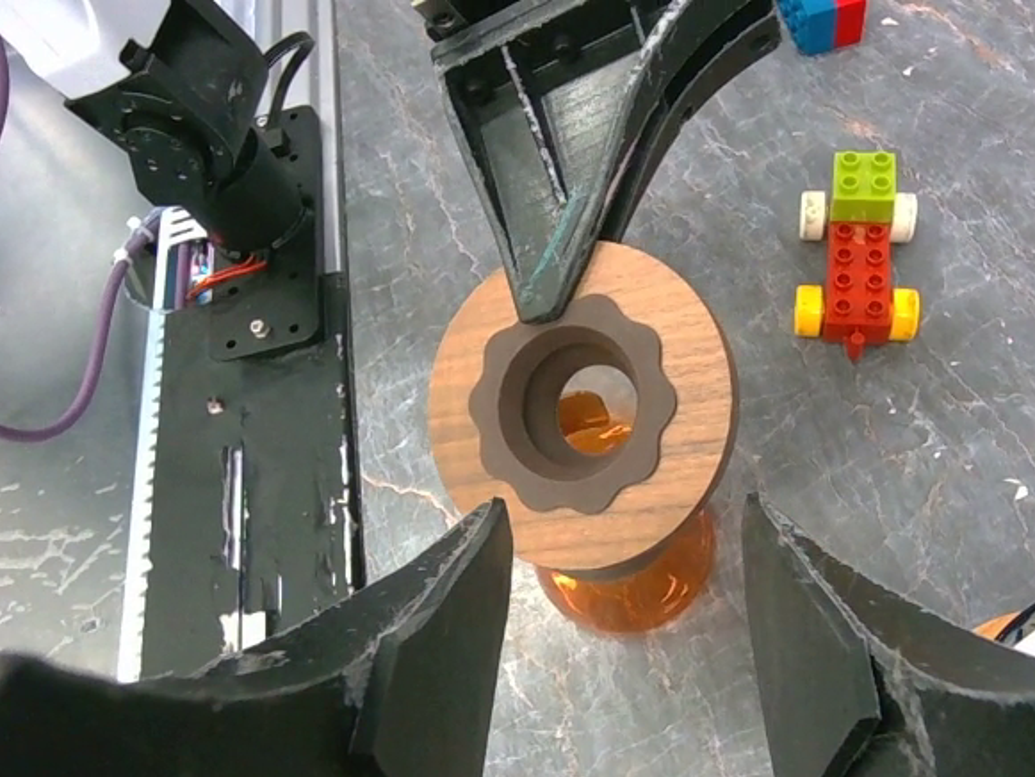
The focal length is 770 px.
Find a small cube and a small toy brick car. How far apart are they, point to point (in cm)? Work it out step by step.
Small cube: at (861, 168), depth ≈ 40.6 cm
Small toy brick car: at (855, 310), depth ≈ 39.3 cm
Difference across the image ≈ 7.8 cm
Depth difference = 40.6 - 39.3 = 1.3 cm
Distance = √(difference across the image² + depth difference²) = √(7.8² + 1.3²) = 7.9 cm
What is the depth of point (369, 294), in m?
0.476
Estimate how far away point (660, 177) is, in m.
0.482
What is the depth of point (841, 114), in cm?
48.4
